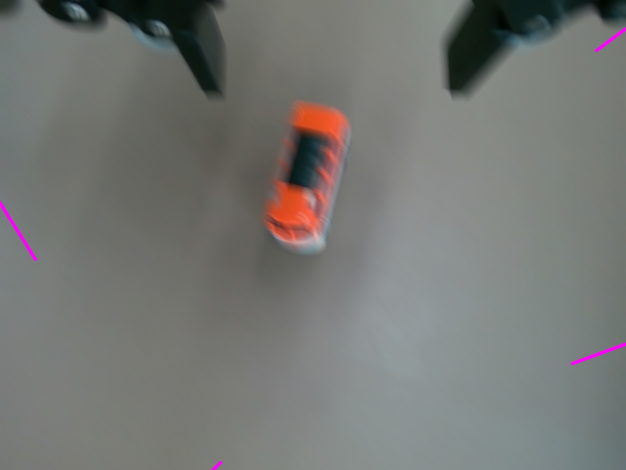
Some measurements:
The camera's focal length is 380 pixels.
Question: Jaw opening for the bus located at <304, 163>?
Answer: 2.0 in

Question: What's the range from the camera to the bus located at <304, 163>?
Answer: 12.5 in

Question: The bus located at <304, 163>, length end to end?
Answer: 4.9 in

